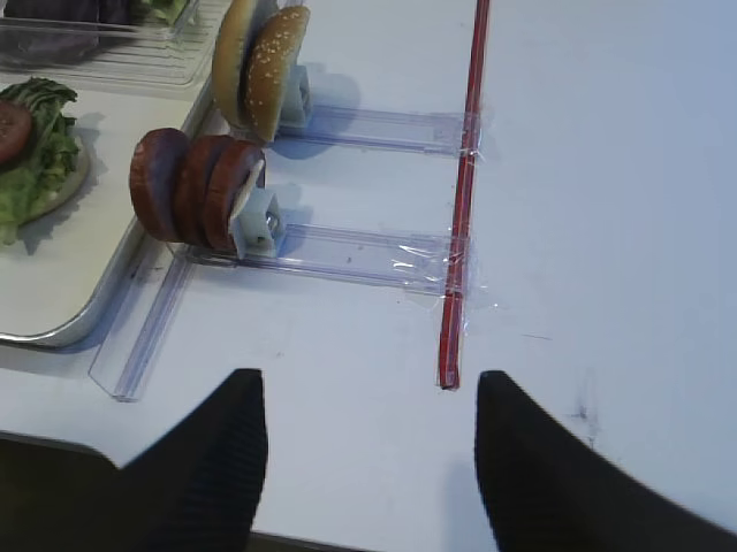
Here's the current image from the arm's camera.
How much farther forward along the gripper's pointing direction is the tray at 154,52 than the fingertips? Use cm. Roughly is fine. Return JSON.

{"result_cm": 40}

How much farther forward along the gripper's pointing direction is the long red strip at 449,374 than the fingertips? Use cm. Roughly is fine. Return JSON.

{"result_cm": 16}

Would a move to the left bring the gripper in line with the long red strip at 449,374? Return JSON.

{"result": false}

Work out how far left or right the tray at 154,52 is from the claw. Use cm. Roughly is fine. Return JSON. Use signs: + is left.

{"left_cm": 17}

